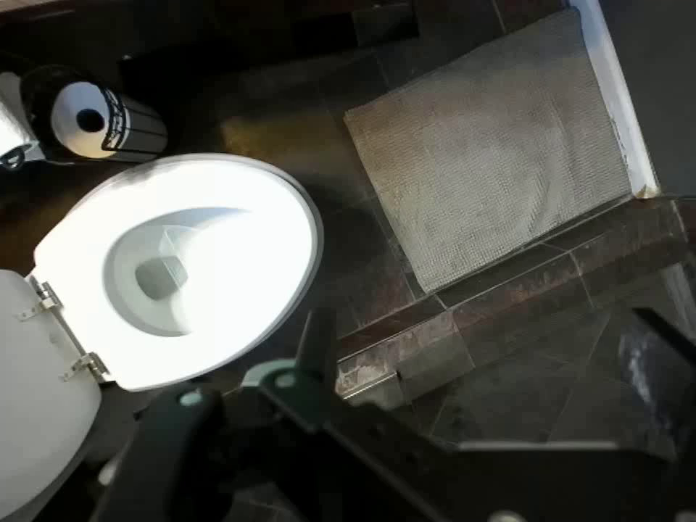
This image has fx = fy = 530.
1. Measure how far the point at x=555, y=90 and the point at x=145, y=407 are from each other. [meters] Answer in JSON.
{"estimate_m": 1.24}
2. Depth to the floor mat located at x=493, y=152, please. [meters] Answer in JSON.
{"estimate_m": 1.32}
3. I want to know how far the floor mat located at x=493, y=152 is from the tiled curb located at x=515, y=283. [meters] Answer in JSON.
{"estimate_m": 0.35}
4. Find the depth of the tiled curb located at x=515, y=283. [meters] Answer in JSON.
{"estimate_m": 1.19}
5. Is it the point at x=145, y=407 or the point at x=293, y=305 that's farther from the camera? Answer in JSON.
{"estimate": "point at x=145, y=407"}
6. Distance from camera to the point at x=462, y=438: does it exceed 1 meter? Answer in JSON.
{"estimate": true}
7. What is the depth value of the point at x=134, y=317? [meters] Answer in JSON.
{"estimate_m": 1.03}
